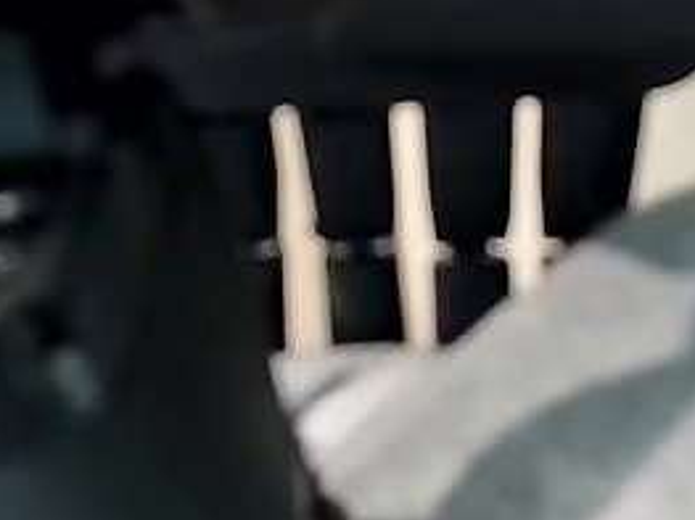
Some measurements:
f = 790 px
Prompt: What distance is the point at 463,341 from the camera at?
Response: About 12.3 cm.

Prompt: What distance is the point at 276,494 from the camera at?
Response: About 8.4 cm.

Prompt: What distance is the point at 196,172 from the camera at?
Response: About 6.9 cm.

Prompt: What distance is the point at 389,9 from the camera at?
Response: About 6.1 cm.

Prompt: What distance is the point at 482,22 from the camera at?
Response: About 6.3 cm.

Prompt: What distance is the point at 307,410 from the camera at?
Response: About 12.8 cm.

